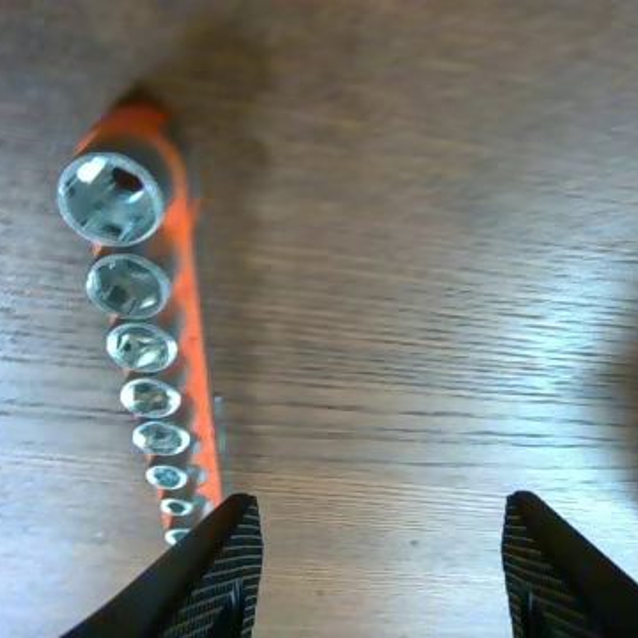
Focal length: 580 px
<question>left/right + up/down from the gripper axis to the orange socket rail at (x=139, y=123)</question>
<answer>Left 41 mm, then up 59 mm.</answer>
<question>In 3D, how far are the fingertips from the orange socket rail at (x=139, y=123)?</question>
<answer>79 mm.</answer>
